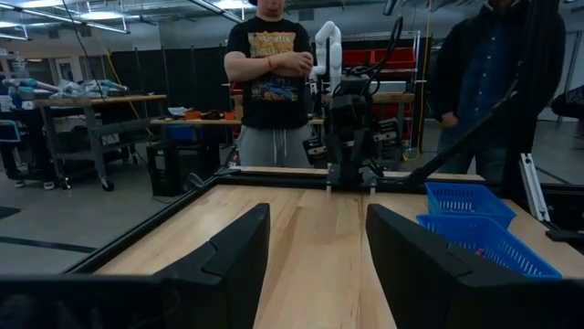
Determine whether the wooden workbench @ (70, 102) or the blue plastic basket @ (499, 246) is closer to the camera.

The blue plastic basket.

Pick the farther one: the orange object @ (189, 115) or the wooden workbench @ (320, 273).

The orange object.

